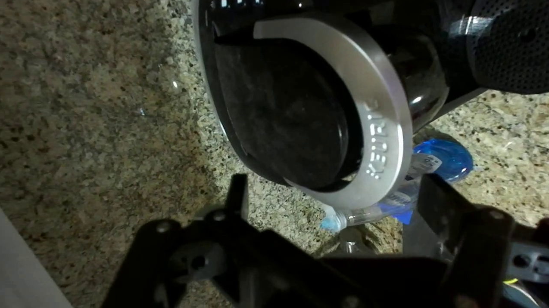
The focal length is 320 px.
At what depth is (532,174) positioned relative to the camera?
0.39 meters

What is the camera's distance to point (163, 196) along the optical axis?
54.3cm

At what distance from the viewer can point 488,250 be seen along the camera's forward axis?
0.09m

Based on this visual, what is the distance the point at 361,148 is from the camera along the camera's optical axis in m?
0.18

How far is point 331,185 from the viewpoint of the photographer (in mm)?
218

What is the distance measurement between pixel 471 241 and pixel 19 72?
48.1cm

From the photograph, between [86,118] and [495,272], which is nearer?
[495,272]

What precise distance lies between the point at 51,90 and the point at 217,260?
0.41m

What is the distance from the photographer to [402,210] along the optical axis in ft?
1.47

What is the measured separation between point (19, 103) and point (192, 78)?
0.22m

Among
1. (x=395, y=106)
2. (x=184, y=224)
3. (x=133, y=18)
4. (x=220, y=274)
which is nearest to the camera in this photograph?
(x=220, y=274)

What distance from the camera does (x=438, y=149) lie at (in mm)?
475

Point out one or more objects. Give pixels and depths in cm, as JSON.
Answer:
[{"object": "black lid", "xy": [283, 111], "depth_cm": 21.2}, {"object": "silver handle", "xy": [382, 128], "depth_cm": 16.5}]

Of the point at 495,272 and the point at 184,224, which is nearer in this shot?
the point at 495,272

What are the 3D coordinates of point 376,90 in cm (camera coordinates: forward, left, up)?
(15.9, -5.1, 3.2)

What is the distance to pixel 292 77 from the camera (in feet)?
0.63

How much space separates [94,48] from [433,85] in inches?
15.97

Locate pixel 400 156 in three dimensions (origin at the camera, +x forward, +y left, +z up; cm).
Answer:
(16.5, -6.6, -0.1)
